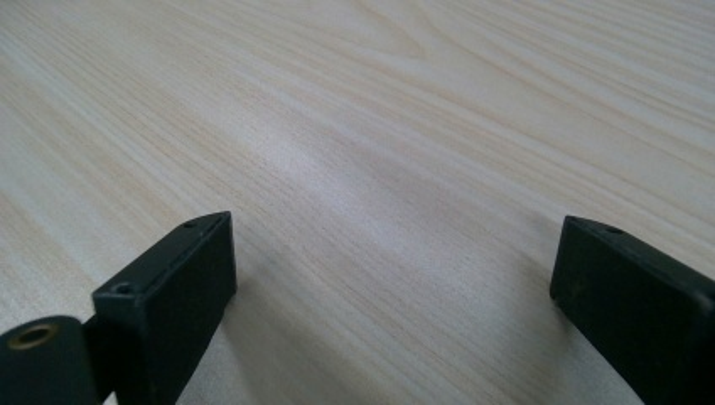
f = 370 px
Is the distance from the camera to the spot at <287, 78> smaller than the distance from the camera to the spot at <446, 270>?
No

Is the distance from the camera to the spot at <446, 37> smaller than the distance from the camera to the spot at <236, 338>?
No

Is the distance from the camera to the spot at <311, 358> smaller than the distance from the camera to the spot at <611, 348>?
No

